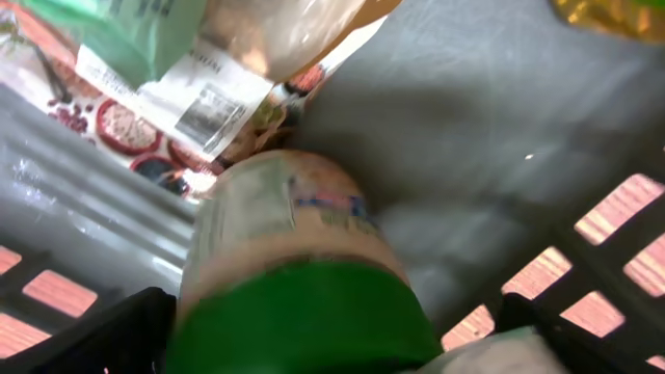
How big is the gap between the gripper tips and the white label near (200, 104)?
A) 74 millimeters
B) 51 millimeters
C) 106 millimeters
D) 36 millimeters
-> A
